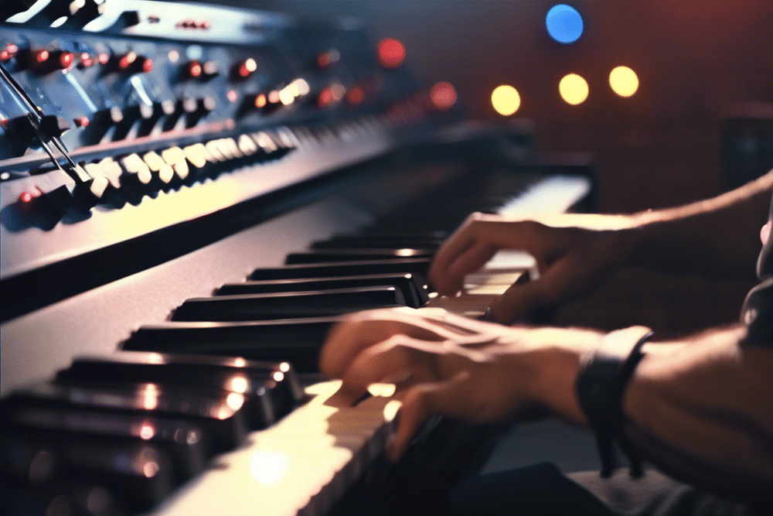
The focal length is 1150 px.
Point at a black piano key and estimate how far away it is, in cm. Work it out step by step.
Location: (287, 305)
Edge pixels: (174, 312), (403, 298)
Size in pixels = √((403 - 174)² + (312 - 298)²) = 229 px
Physical size ≈ 10.3 cm
Depth = focal length × physical size / size in pixels = 1150 × 10.3 / 229 = 51.7 cm
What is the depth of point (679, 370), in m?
0.435
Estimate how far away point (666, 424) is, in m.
0.435
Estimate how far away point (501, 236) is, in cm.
61.7
